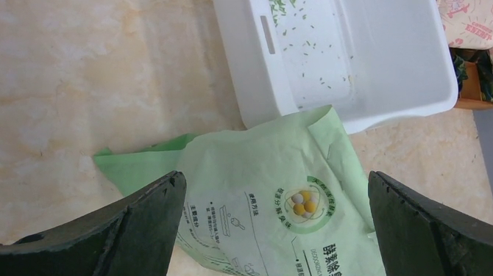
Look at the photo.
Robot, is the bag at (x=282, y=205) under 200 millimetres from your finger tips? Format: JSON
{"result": true}
